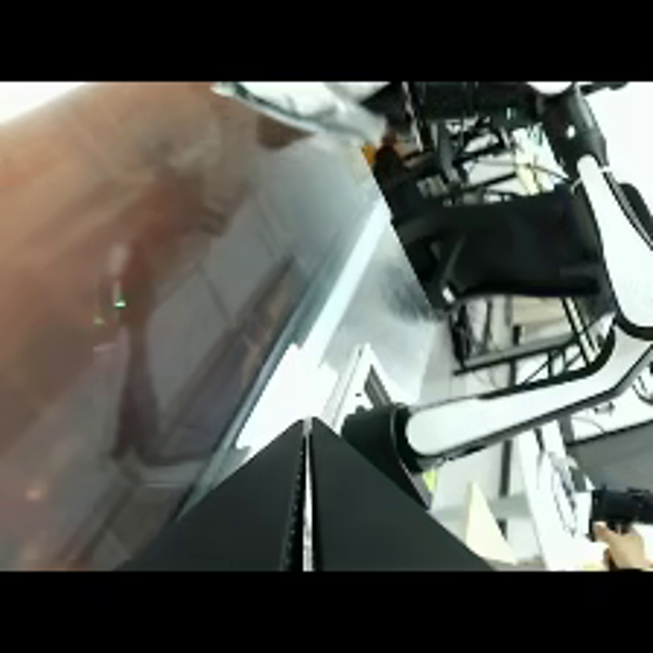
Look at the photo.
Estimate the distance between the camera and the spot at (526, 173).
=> 2.631 m
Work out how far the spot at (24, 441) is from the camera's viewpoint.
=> 0.496 m
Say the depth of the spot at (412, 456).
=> 0.811 m
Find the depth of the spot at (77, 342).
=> 0.560 m
